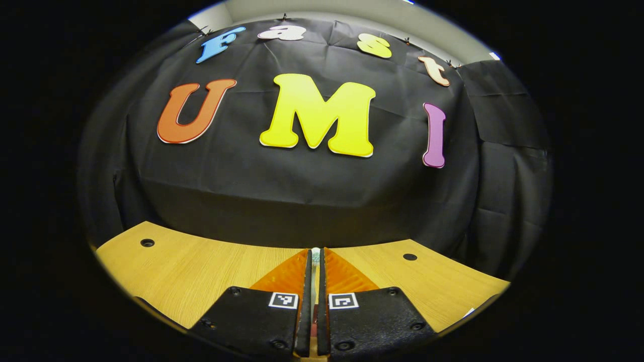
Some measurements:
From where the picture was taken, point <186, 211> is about 33 cm away.
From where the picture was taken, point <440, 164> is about 48 cm away.
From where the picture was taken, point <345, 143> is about 42 cm away.
